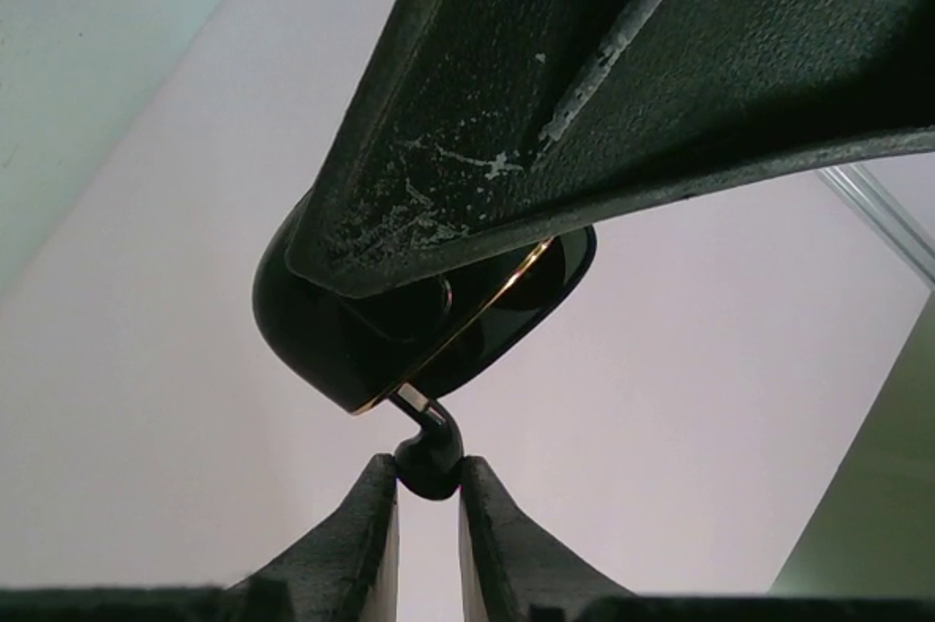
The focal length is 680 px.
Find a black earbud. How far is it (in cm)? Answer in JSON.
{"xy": [431, 453], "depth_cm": 13.9}
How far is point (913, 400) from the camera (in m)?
1.550
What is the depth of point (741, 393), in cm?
83.4
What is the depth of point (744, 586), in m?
0.853
